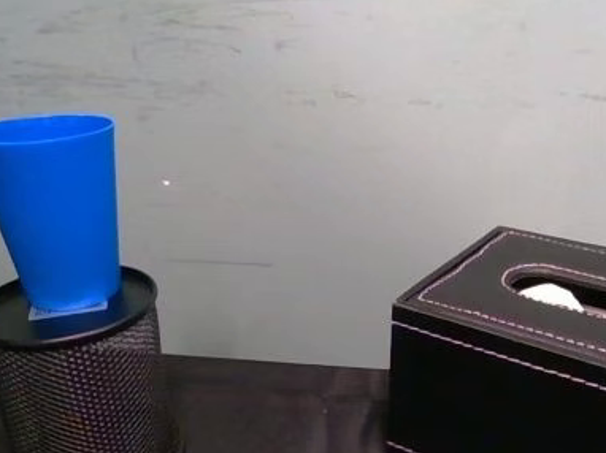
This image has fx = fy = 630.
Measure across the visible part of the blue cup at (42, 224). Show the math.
True size ≈ 9.3 cm
Opposite edges: (38, 116), (46, 309)
Size in the image = √((46 - 38)² + (309 - 116)²) = 193 px
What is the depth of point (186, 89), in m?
0.615
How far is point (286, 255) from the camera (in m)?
0.678
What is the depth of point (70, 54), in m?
0.620
